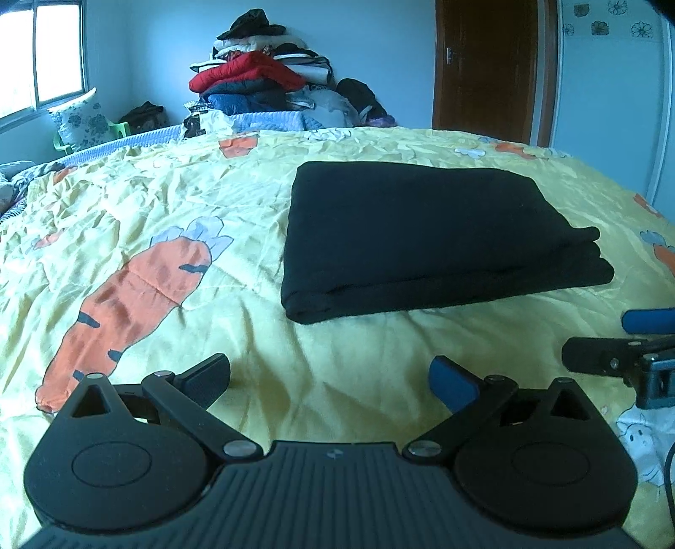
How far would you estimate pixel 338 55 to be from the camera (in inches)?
73.77

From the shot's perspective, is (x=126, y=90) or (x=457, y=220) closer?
(x=457, y=220)

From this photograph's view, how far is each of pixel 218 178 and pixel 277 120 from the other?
2.144 feet

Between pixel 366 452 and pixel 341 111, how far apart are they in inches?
79.91

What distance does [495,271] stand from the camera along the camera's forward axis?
7.26 inches

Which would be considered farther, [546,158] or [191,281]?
[546,158]

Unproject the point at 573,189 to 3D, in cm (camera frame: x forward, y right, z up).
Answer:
(37.4, 38.2, 15.1)

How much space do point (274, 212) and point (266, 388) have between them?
19.3 centimetres

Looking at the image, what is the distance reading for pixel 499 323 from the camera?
176 mm

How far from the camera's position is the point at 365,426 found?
130mm

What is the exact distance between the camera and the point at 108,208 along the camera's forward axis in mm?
338

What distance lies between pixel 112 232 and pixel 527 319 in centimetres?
39.7

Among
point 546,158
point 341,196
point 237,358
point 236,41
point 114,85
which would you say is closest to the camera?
point 237,358

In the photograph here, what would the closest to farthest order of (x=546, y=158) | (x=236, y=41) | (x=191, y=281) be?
(x=191, y=281) < (x=546, y=158) < (x=236, y=41)

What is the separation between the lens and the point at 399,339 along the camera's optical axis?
0.169m

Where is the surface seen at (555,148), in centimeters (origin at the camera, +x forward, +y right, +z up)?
(111.0, 105.3, 64.8)

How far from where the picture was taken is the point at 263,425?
5.08 inches

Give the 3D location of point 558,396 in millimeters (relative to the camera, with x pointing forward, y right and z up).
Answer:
(72, 68, -34)

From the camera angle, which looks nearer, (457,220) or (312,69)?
(457,220)

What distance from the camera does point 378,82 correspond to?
1.984 metres

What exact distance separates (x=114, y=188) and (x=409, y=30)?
2.359 metres

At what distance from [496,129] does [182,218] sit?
2.532 m

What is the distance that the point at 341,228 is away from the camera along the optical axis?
0.232m
